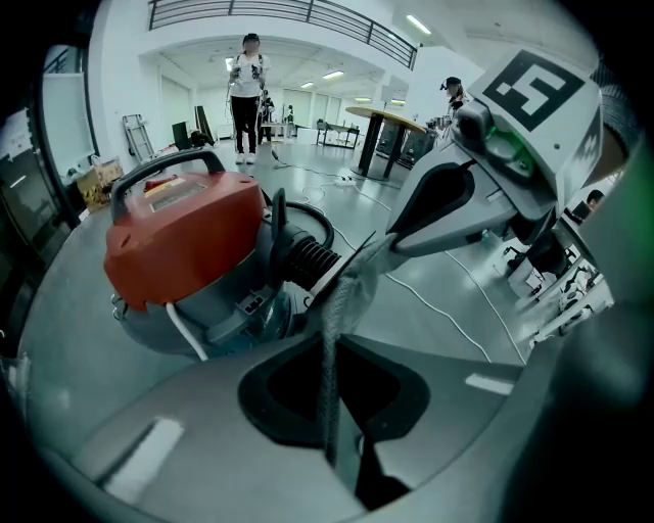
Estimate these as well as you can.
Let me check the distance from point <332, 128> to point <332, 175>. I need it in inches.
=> roughly 115.3 in
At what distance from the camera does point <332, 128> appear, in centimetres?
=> I'd estimate 321.5 cm.
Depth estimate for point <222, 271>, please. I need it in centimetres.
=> 12.8 cm, roughly.
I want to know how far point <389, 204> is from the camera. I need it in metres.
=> The depth is 1.241 m.
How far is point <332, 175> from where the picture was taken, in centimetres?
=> The camera is 155.1 cm from point <332, 175>.
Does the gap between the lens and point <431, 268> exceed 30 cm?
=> Yes
